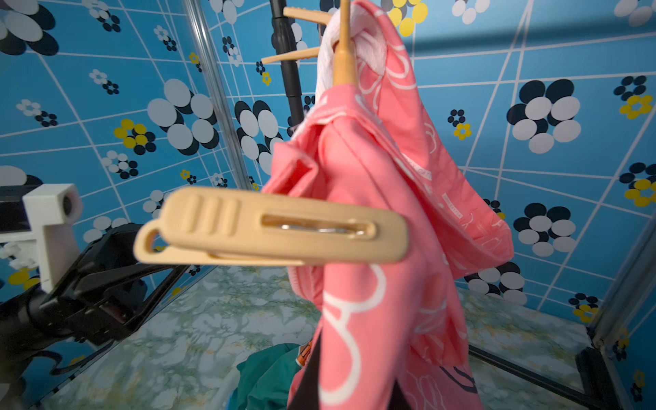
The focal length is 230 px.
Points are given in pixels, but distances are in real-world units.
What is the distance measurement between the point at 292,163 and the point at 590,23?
0.603 metres

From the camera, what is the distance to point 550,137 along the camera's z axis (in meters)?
0.471

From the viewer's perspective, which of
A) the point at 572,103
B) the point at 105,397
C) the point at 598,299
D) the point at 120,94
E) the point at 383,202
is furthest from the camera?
the point at 120,94

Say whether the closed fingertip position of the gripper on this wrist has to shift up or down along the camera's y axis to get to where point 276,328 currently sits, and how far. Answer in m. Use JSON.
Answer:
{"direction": "down", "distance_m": 0.277}

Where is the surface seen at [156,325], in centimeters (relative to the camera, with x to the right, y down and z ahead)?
(-52.9, 33.2, 65.4)

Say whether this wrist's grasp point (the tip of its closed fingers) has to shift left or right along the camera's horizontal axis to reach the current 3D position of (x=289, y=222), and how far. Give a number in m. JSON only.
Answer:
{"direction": "left", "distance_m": 0.017}

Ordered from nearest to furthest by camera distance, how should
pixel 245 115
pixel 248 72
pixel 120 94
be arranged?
pixel 120 94, pixel 248 72, pixel 245 115

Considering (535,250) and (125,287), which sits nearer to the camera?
(125,287)

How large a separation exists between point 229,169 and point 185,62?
366mm

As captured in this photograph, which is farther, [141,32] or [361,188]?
[141,32]

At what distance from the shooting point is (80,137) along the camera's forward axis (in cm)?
55.1

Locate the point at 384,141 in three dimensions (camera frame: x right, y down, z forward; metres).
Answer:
(0.014, -0.017, 0.071)

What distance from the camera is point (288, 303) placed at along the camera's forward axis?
0.693 meters

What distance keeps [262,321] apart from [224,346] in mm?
655

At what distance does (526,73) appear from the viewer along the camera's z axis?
44.7 cm

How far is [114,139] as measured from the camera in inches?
24.08

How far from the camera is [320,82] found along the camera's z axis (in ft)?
0.464

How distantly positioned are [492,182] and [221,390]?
0.638 meters

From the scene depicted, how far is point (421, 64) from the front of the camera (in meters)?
0.521

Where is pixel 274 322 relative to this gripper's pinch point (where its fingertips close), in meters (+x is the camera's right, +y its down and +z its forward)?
(-0.192, 0.269, 0.549)

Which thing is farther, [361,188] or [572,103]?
[572,103]

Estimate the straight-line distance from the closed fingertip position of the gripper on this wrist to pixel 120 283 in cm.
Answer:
24.8

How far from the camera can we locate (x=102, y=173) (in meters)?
0.598

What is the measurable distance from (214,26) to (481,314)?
1138 millimetres

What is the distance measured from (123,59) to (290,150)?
0.854m

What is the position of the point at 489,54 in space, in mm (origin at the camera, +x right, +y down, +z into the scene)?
(298, -275, 462)

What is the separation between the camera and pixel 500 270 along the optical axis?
2.108ft
